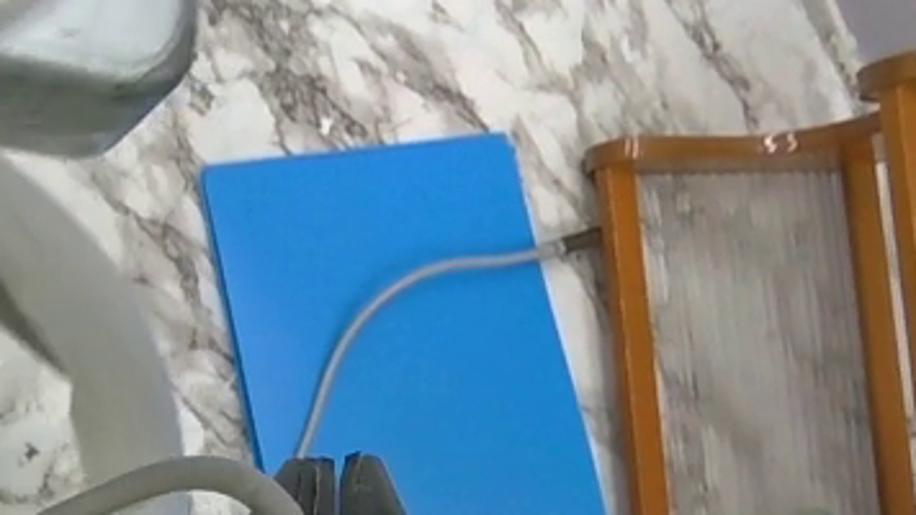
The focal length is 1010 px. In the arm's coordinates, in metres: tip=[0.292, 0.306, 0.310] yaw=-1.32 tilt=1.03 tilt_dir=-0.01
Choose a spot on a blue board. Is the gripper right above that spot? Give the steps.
Blue board: pixel (454, 387)
Spot straight below the gripper: (96, 459)
Gap right in the picture ≈ 0.160 m
Gap up in the picture ≈ 0.030 m
Picture right, in the arm's axes = (cos(yaw), sin(yaw)) = (cos(-1.32), sin(-1.32)) = (0.248, -0.969)
Picture up, in the arm's axes = (-sin(yaw), cos(yaw)) = (0.969, 0.248)
Move = gap right · picture right + gap up · picture up = 0.160 · (0.248, -0.969) + 0.030 · (0.969, 0.248) = (0.069, -0.148) m
Goal = tip + move = (0.292, 0.306) + (0.069, -0.148) = (0.361, 0.158) m
Length of the move = √(0.069² + (-0.148)²) = 0.163 m
Lined up (within 0.02 m)? 0.163 ≥ 0.02, so no
